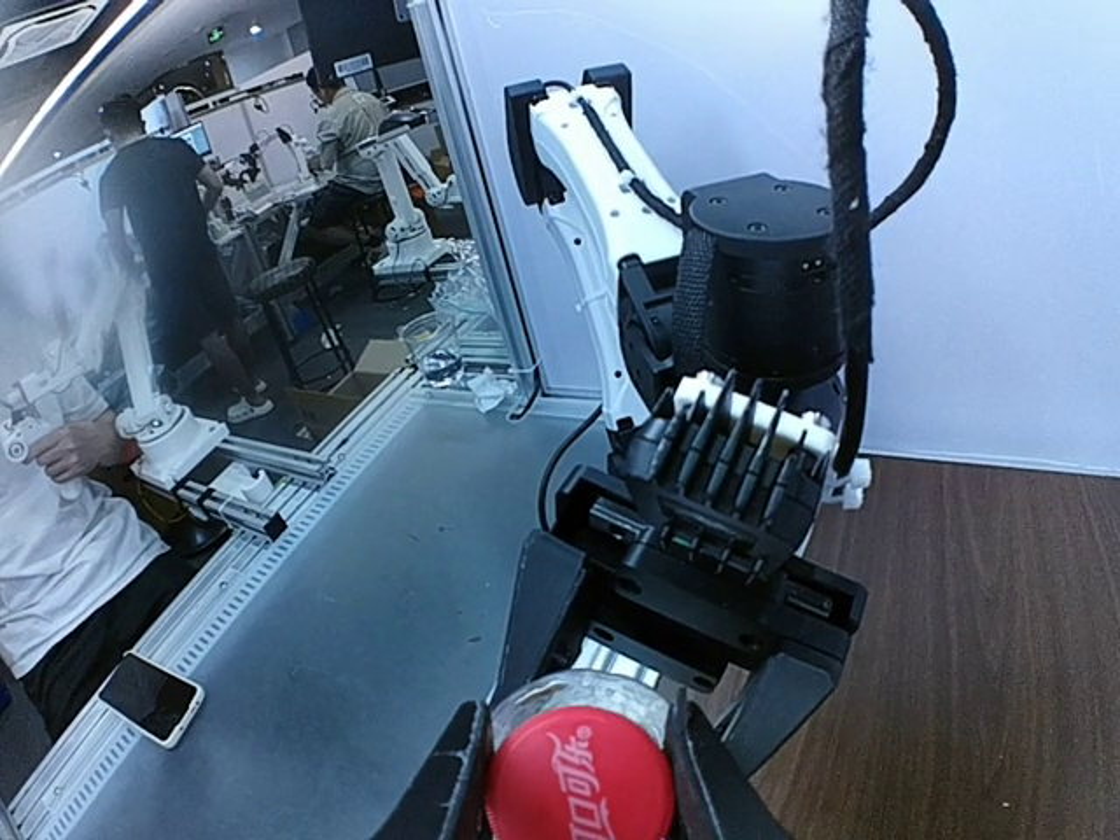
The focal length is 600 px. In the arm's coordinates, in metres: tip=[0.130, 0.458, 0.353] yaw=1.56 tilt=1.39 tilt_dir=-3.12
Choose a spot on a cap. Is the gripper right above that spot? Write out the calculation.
Cap: at (578, 779)
Going straight down, the gripper lands at: (578, 734)
Offset right in the picture ~ 0.001 m
Offset up in the picture ~ -0.012 m
Picture right, in the arm's axes = (cos(yaw), sin(yaw)) = (cos(1.56), sin(1.56)) = (0.011, 1.000)
Picture up, in the arm's axes = (-sin(yaw), cos(yaw)) = (-1.000, 0.011)
Move = offset right * picture right + offset up * picture up = 0.001 * (0.011, 1.000) + (-0.012) * (-1.000, 0.011) = (0.012, 0.001) m
New position = tip + move = (0.130, 0.458) + (0.012, 0.001) = (0.142, 0.459) m
Distance to move = sqrt(0.012**2 + 0.001**2) = 0.012 m
Lined up (within 0.02 m)? 0.012 < 0.02, so yes
